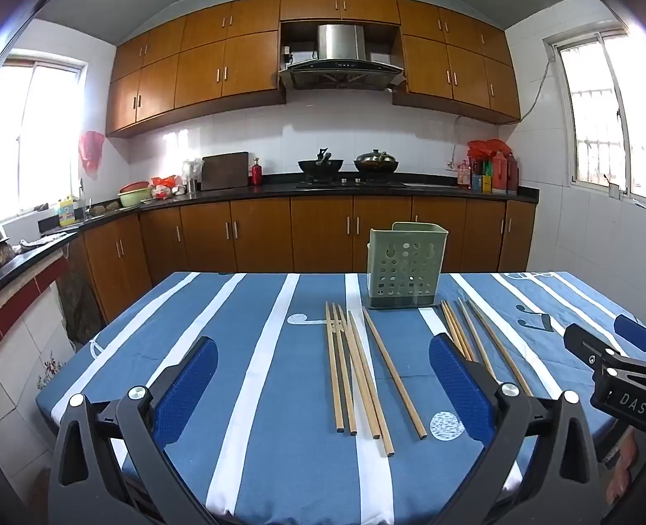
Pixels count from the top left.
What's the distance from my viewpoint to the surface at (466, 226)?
That's 1.54 m.
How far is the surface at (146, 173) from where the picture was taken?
Maybe 1.89 m.
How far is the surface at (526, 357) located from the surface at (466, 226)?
Approximately 1.50 m.
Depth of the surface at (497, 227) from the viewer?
Roughly 1.55 m from the viewpoint.
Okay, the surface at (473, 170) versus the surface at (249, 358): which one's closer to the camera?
Should be the surface at (249, 358).
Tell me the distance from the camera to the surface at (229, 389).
It's about 0.26 m away.
